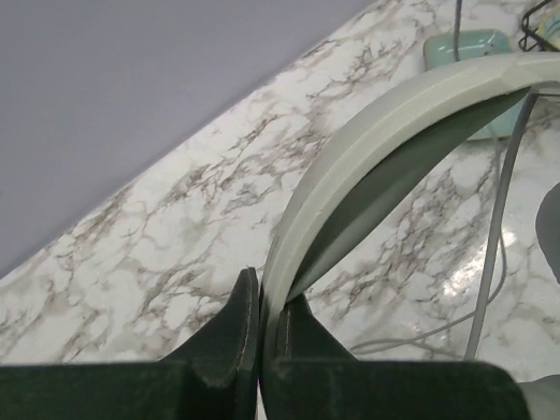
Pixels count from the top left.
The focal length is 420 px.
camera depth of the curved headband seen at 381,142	105 mm.
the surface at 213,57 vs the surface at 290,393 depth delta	651 mm.
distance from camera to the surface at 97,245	686 mm.
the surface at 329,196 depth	109 mm.
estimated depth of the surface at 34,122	581 mm.
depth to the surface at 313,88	745 mm.
